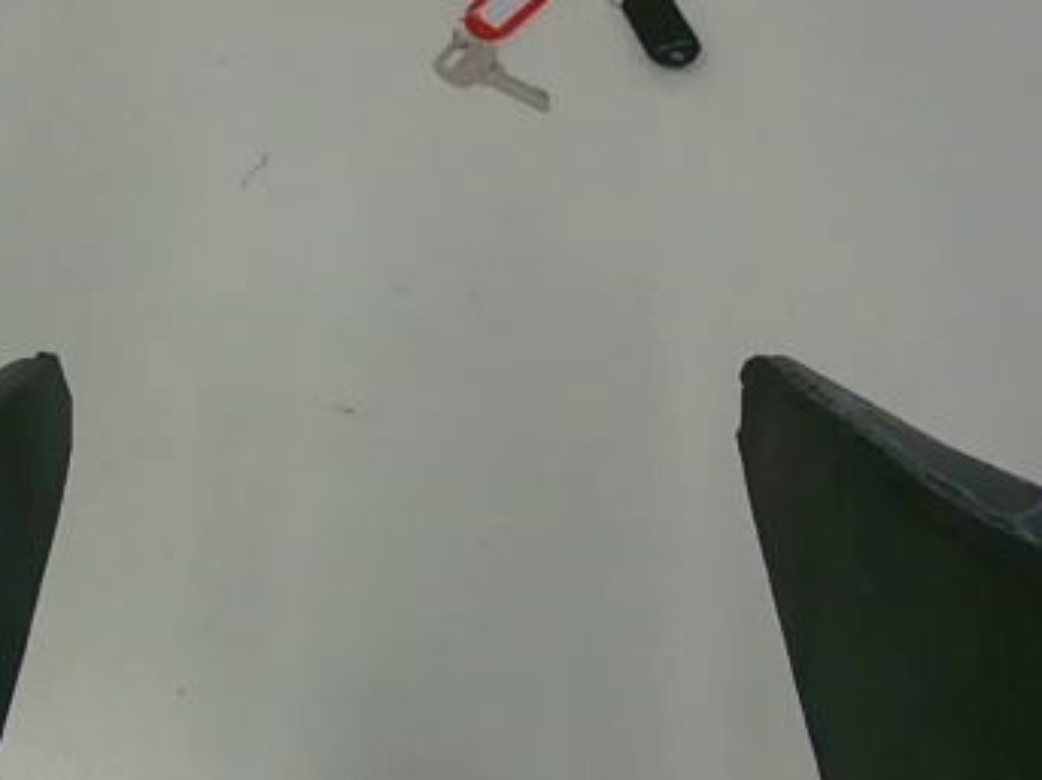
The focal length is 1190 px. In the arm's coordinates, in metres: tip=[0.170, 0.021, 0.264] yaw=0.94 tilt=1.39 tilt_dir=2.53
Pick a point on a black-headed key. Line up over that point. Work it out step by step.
Black-headed key: at (663, 19)
Spot straight below the gripper: (493, 691)
Gap right in the image ≈ 0.079 m
Gap up in the image ≈ 0.257 m
Image right, in the arm's axes = (cos(yaw), sin(yaw)) = (cos(0.94), sin(0.94)) = (0.590, 0.808)
Image up, in the arm's axes = (-sin(yaw), cos(yaw)) = (-0.808, 0.590)
Move = gap right × image right + gap up × image up = 0.079 × (0.590, 0.808) + 0.257 × (-0.808, 0.590) = (-0.161, 0.215) m
Goal = tip + move = (0.170, 0.021) + (-0.161, 0.215) = (0.009, 0.236) m
Length of the move = √((-0.161)² + 0.215²) = 0.269 m
Lined up before moving (within 0.02 m)? 0.269 ≥ 0.02, so no
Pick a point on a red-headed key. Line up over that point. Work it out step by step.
Red-headed key: at (505, 19)
Spot straight below the gripper: (493, 691)
Gap right in the image ≈ 0.015 m
Gap up in the image ≈ 0.267 m
Image right, in the arm's axes = (cos(yaw), sin(yaw)) = (cos(0.94), sin(0.94)) = (0.590, 0.808)
Image up, in the arm's axes = (-sin(yaw), cos(yaw)) = (-0.808, 0.590)
Move = gap right × image right + gap up × image up = 0.015 × (0.590, 0.808) + 0.267 × (-0.808, 0.590) = (-0.207, 0.170) m
Goal = tip + move = (0.170, 0.021) + (-0.207, 0.170) = (-0.037, 0.191) m
Length of the move = √((-0.207)² + 0.170²) = 0.268 m
Lined up before moving (within 0.02 m)? 0.268 ≥ 0.02, so no
